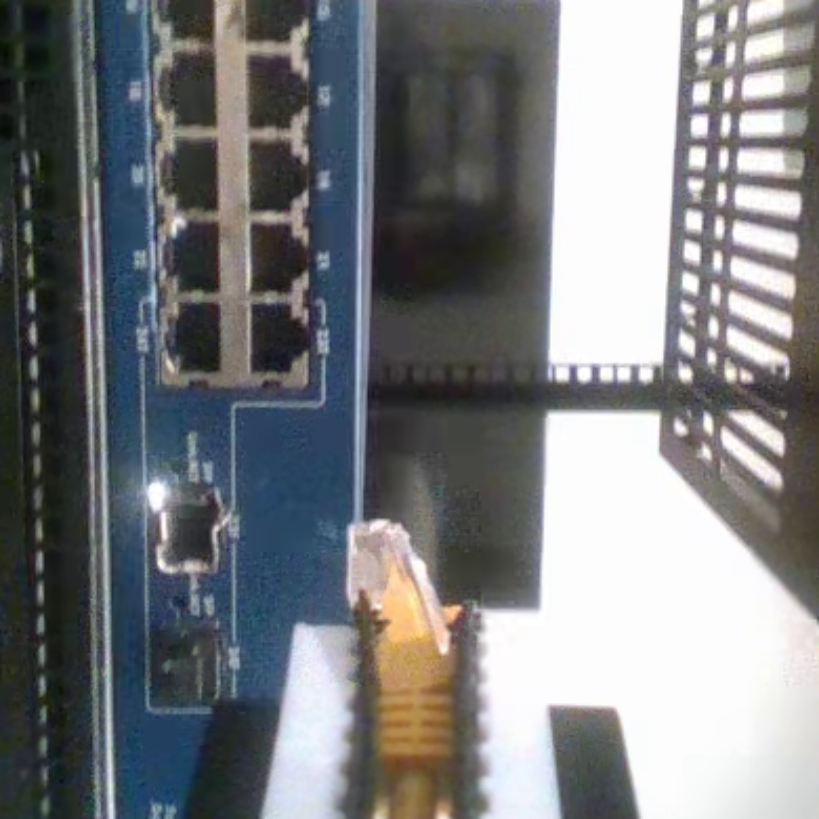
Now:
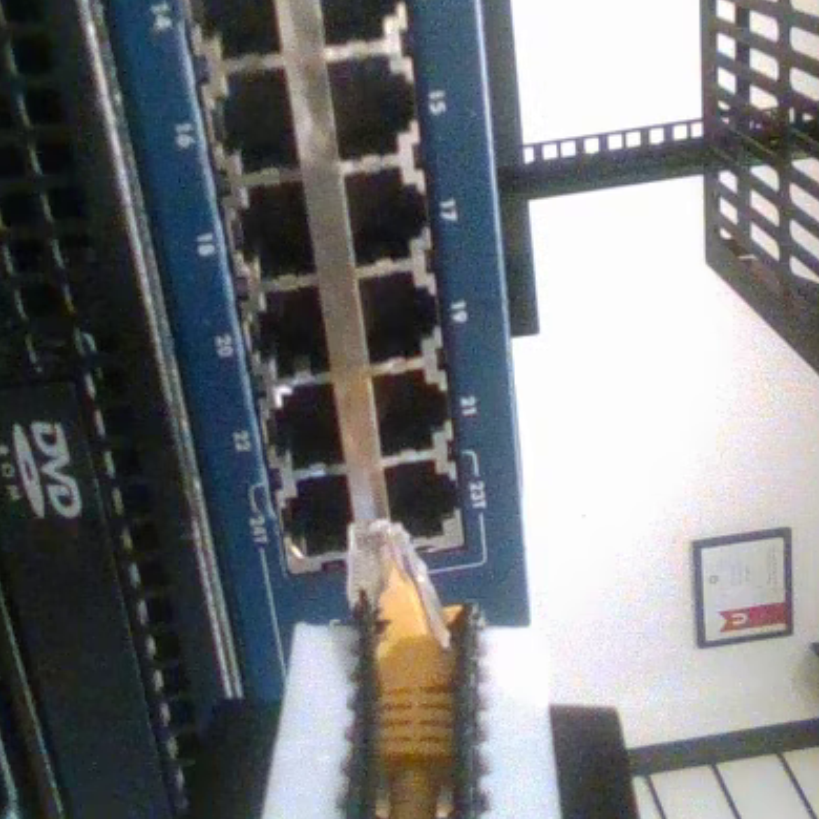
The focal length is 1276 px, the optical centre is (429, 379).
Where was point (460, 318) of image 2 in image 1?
[325, 184]
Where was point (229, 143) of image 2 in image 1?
[164, 17]
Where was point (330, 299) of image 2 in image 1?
[225, 150]
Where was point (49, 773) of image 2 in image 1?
out of view
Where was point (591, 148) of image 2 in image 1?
[583, 375]
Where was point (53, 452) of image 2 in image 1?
out of view
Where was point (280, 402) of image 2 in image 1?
[175, 232]
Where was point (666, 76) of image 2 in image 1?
hidden
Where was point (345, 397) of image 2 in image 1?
[226, 235]
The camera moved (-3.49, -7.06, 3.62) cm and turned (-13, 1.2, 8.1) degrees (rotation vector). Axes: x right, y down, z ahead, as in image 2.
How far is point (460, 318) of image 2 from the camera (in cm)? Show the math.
Match in image 1: (325, 184)
Lens distortion: small
Without the rotation = (325, 184) rotated by (13, -1.2, -8.1) degrees = (241, -108)
Parallax in y = -108 - 318 = -426 px
Pixels from centre = -108 - 379 = -487 px
Depth = (focal length * move down - pixels from centre * move ahead) / parallax = (1276 * (-7.06) - (-487) * 3.62) / (-426) = (-9008.56 - (-1762.94)) / (-426) = -7245.62 / (-426) = 17.0 cm
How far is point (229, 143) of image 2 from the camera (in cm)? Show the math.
Match in image 1: (164, 17)
Lens distortion: small
Without the rotation = (164, 17) rotated by (13, -1.2, -8.1) degrees = (34, -276)
Parallax in y = -276 - 143 = -419 px
Pixels from centre = -276 - 379 = -655 px
Depth = (focal length * move down - pixels from centre * move ahead) / parallax = (1276 * (-7.06) - (-655) * 3.62) / (-419) = (-9008.56 - (-2371.1)) / (-419) = -6637.46 / (-419) = 15.8 cm
